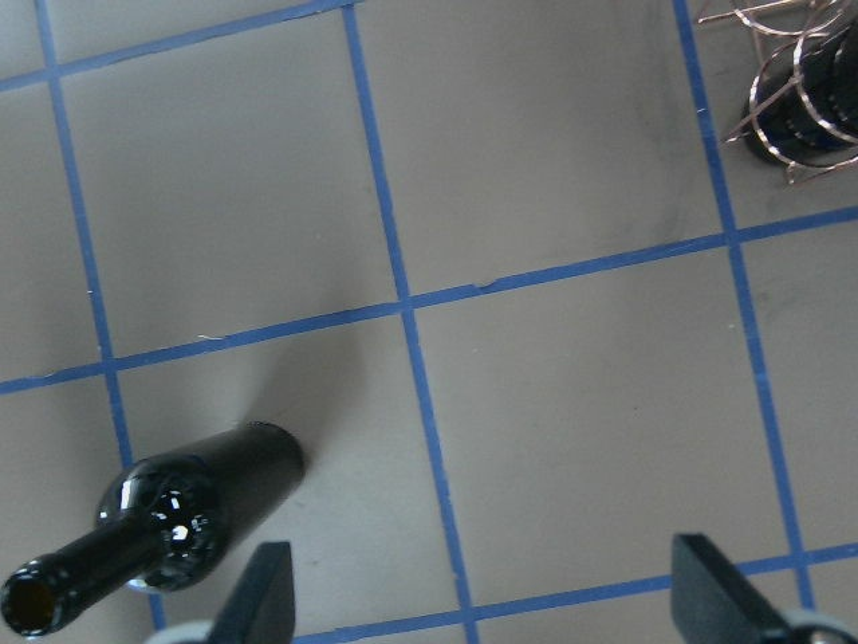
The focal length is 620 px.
the bottle at x=185, y=503 range from camera: 31.9 centimetres
sideways move to the bottle at x=185, y=503: 14.0 centimetres to the left
